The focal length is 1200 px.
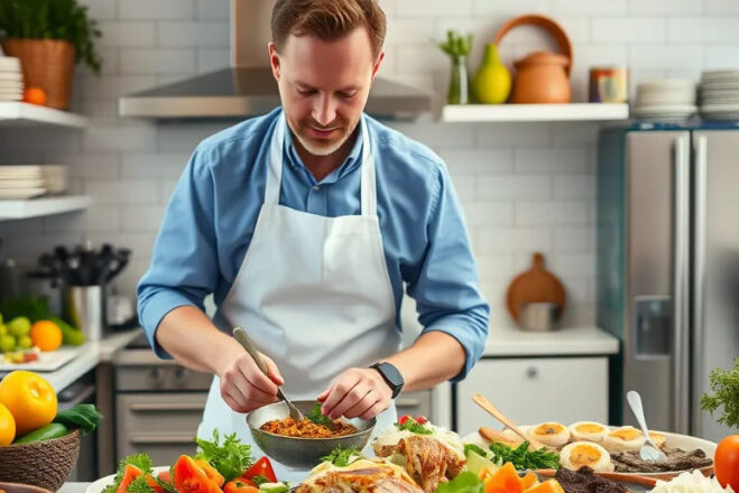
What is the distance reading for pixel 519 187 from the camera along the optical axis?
5.58 metres

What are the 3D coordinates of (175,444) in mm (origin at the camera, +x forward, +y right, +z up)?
(4764, -781, -797)

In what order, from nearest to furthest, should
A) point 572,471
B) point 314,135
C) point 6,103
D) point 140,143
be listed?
point 572,471 → point 314,135 → point 6,103 → point 140,143

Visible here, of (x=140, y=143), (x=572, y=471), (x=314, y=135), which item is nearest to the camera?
(x=572, y=471)

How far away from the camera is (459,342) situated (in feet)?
9.03

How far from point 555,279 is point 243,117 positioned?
1609 mm

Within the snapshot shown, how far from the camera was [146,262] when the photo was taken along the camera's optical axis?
556cm

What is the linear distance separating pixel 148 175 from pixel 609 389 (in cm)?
230

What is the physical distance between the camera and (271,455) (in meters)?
2.11

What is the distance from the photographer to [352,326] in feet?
9.56

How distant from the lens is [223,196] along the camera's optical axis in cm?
286

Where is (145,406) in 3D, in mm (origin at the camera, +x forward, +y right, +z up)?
(4739, -898, -640)

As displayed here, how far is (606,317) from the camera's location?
538cm

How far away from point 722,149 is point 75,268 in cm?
275

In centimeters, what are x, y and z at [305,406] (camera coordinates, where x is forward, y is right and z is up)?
(229, -12, -31)

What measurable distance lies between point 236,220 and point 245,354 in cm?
52

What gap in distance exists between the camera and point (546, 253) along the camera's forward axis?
561cm

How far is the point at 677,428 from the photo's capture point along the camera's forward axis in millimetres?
4991

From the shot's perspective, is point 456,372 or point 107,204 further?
point 107,204

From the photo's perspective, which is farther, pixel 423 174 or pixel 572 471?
pixel 423 174

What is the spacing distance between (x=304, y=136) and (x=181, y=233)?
0.46 metres

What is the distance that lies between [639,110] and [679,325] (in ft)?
3.13

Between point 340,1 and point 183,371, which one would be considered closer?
point 340,1
